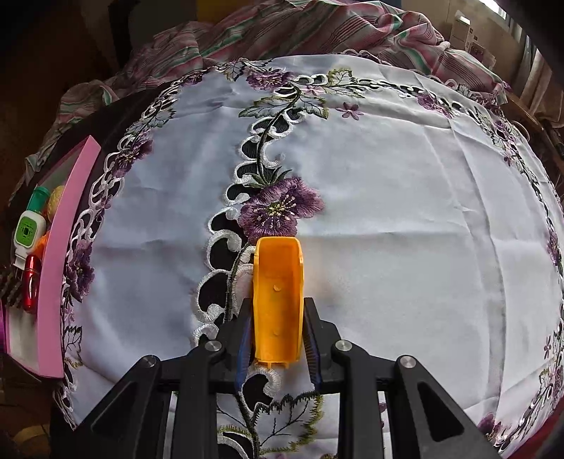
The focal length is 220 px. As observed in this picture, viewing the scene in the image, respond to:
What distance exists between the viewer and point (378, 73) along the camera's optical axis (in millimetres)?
223

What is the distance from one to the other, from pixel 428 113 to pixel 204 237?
290 millimetres

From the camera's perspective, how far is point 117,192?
0.557 ft

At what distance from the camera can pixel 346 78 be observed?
0.708 ft

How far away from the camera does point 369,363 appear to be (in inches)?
2.58

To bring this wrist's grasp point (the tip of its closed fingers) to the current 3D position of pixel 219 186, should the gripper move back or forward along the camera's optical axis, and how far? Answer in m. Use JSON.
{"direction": "forward", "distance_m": 0.031}

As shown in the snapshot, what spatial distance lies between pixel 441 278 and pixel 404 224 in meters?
0.05

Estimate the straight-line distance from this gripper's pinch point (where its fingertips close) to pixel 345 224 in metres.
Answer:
0.07

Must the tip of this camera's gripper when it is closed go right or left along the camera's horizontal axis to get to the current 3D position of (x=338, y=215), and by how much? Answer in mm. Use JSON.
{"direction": "right", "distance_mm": 41}

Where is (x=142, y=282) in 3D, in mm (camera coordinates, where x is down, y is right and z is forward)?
(26, -97, 134)

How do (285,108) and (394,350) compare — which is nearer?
(394,350)

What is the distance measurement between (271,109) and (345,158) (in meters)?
0.10

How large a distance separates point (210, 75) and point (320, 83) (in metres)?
0.17

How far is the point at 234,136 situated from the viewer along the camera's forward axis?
0.18 m

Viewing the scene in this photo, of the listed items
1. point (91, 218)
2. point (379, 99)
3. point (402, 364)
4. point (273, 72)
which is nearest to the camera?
point (402, 364)

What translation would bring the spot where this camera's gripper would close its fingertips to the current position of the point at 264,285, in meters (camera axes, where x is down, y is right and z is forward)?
(-0.016, -0.008, -0.014)

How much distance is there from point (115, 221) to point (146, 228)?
44mm

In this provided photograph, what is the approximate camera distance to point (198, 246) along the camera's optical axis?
0.14m

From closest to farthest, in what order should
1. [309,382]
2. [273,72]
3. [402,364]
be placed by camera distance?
[402,364]
[309,382]
[273,72]

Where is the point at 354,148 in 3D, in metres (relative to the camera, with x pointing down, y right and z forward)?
(-0.086, 0.068, 0.168)

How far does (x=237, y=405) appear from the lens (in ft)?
0.33

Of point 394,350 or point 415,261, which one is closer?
point 394,350

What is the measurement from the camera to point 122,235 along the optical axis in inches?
5.89

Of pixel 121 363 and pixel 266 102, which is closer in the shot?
pixel 121 363

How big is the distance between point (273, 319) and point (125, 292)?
0.11 metres

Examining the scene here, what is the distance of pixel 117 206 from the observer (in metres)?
0.16

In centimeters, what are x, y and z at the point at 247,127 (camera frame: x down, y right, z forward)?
(-11.5, -2.8, 18.6)
